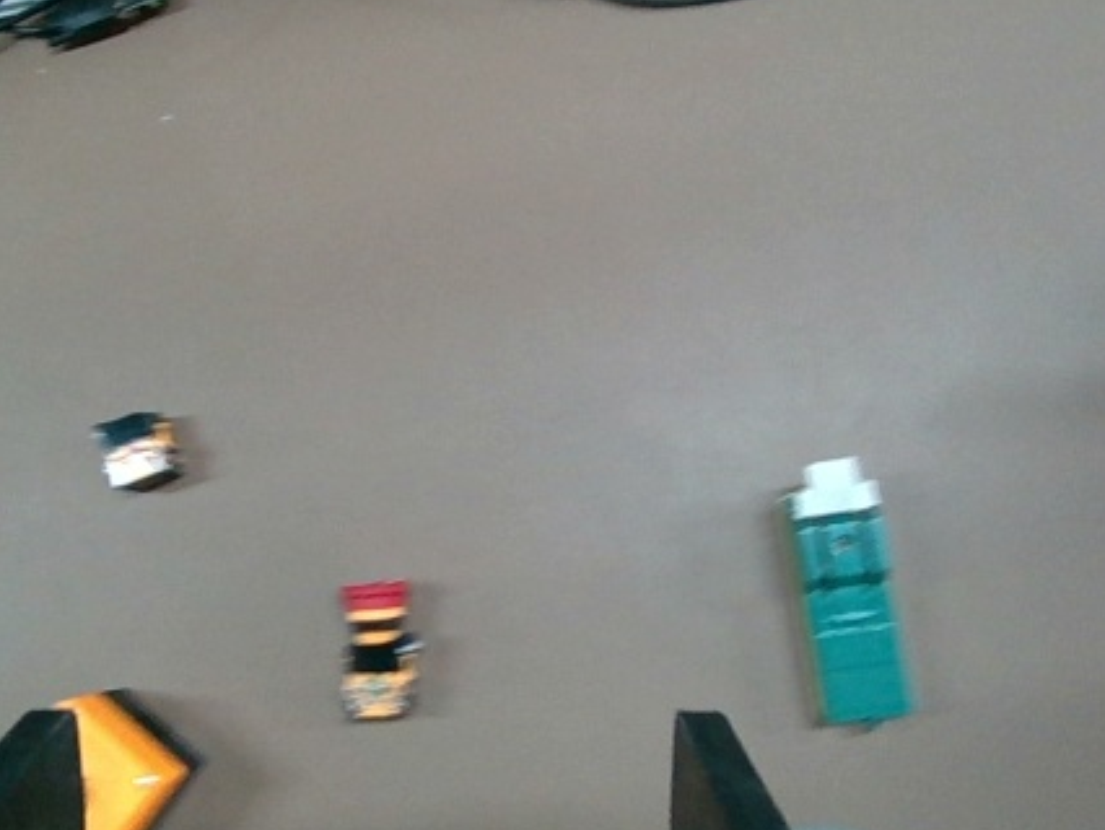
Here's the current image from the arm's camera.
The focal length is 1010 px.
Set the gripper width for the load switch at (844, 605): how wide is it?
Answer:
4.5 centimeters or so.
Give an estimate of the overall length of the load switch at (844, 605).
Answer:
My estimate is 13.7 centimeters.
Can you tell how far the load switch at (844, 605) is from the camera?
Answer:
Looks like 51.9 centimeters.
